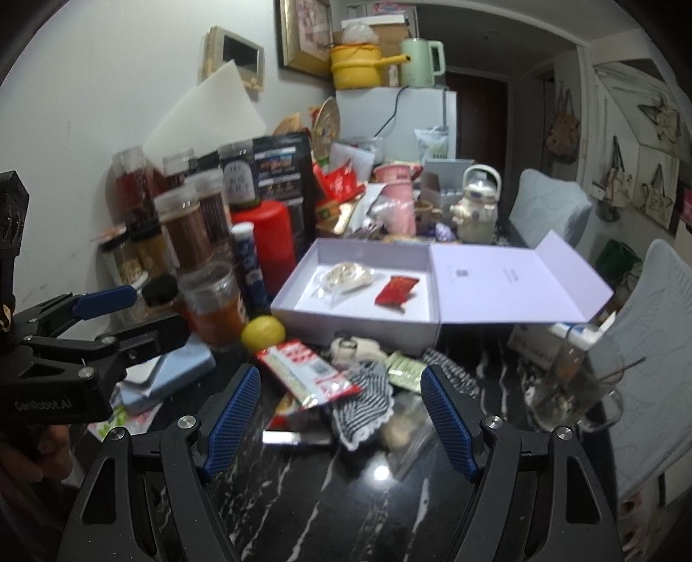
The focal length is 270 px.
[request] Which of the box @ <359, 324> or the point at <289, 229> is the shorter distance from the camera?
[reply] The box @ <359, 324>.
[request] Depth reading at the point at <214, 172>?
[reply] 30.7 cm.
